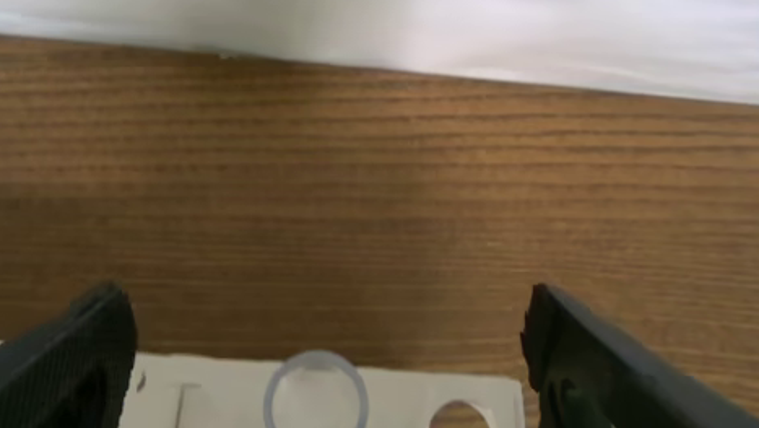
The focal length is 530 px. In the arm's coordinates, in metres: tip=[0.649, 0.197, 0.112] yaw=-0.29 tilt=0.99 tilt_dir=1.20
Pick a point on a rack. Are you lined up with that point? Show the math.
Rack: at (218, 401)
Where the gripper would land if it went straight down: (293, 376)
Offset right in the image ≈ -0.027 m
Offset up in the image ≈ -0.009 m
Image right, in the arm's axes = (cos(yaw), sin(yaw)) = (cos(-0.29), sin(-0.29)) = (0.958, -0.286)
Image up, in the arm's axes = (-sin(yaw), cos(yaw)) = (0.286, 0.958)
Move = offset right * image right + offset up * image up = -0.027 * (0.958, -0.286) + (-0.009) * (0.286, 0.958) = (-0.028, -0.001) m
New position = tip + move = (0.649, 0.197) + (-0.028, -0.001) = (0.621, 0.196) m
Length of the move = sqrt((-0.028)^2 + (-0.001)^2) = 0.028 m
Lined up (within 0.02 m)? 0.028 >= 0.02, so no
